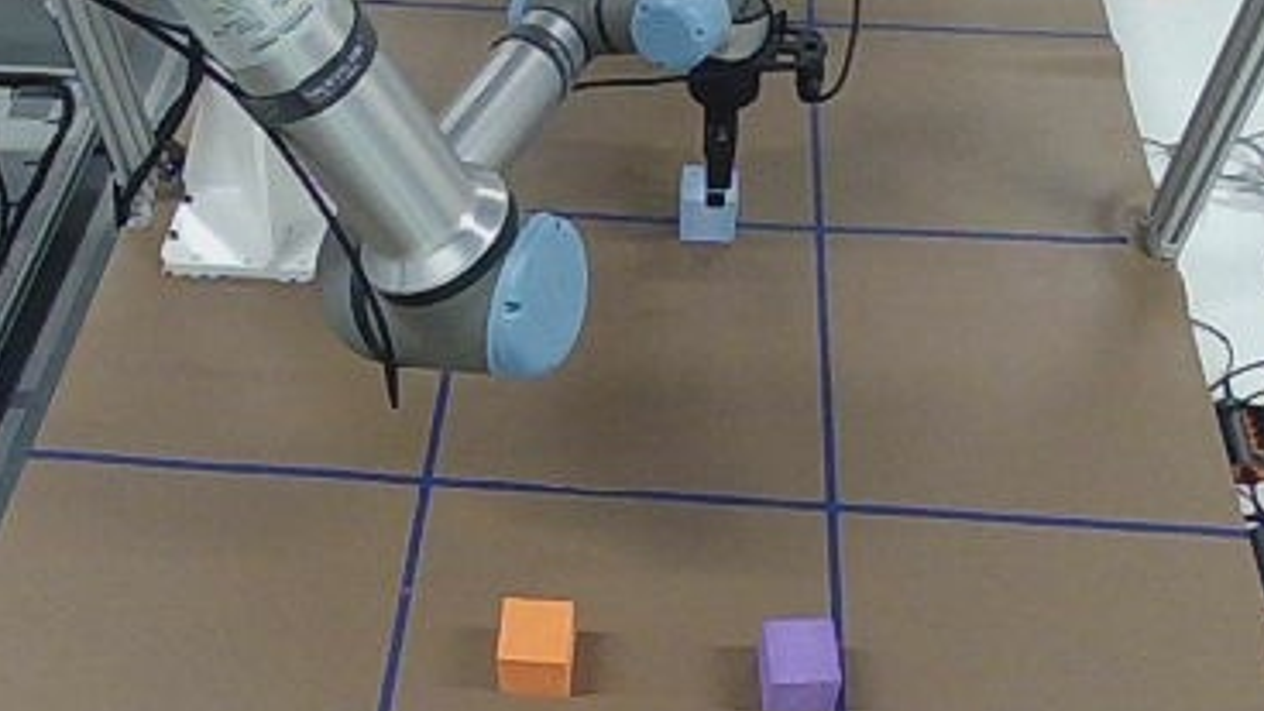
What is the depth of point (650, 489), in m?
1.24
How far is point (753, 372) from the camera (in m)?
1.33
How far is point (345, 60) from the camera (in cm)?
73.1
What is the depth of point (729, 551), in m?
1.20
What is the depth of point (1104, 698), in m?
1.11
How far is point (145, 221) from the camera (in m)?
1.45
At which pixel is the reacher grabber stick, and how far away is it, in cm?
(1251, 163), 167.8 cm
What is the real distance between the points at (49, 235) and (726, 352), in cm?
177.5
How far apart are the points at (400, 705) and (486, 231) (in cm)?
45.3
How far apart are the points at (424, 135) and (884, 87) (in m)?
1.00
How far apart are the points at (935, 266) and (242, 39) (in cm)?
92.4
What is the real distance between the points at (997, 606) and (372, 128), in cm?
71.8
